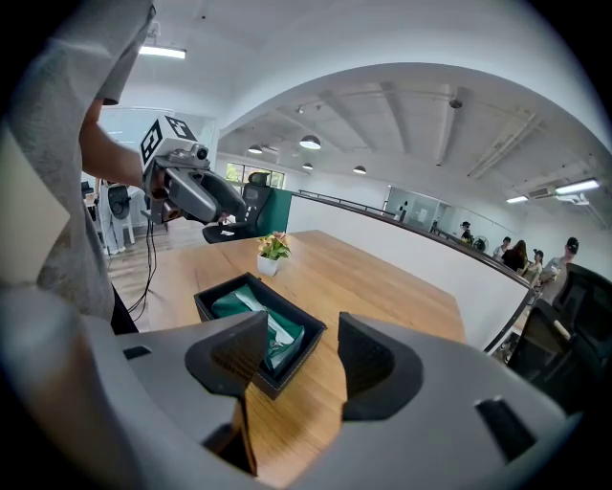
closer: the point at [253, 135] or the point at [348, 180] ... the point at [253, 135]
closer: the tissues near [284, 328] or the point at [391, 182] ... the tissues near [284, 328]
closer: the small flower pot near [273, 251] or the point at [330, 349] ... the point at [330, 349]
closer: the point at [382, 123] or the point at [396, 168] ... the point at [382, 123]
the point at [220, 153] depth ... 421 cm
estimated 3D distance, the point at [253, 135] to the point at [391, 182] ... 562 cm
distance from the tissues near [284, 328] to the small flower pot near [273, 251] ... 26 cm
